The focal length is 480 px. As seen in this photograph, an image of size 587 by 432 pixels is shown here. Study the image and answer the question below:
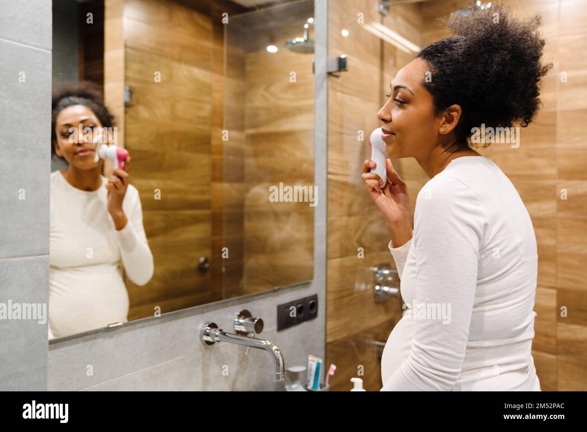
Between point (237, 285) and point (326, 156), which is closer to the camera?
point (237, 285)

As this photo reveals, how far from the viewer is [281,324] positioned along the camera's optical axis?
57.4 inches

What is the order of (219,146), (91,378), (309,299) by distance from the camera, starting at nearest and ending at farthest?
1. (91,378)
2. (219,146)
3. (309,299)

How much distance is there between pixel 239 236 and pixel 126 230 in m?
0.39

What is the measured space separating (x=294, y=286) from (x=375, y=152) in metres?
0.57

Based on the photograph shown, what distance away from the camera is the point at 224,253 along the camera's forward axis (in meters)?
1.33

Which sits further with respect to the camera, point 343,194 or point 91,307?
point 343,194

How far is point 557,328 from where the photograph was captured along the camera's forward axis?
4.55 ft

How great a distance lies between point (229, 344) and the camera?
129cm

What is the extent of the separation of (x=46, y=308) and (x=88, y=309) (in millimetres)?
124

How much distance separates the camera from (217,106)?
50.7 inches

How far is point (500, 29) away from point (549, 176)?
27.5 inches

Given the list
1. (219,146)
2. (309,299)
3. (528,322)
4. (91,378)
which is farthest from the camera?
(309,299)

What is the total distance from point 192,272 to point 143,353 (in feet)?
0.77

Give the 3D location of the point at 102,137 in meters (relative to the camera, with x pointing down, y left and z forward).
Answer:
(-0.16, 0.39, 1.00)

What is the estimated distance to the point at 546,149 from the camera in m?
1.39

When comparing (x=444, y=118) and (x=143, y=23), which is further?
(x=143, y=23)

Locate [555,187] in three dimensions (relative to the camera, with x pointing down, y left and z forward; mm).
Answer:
(-81, -750, 1387)

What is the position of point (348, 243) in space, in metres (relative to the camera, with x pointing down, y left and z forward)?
(0.09, -0.19, 1.66)

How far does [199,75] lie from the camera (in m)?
1.22

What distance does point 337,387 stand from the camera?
1.61 m

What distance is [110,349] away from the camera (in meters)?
0.99

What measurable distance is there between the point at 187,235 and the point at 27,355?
47 cm
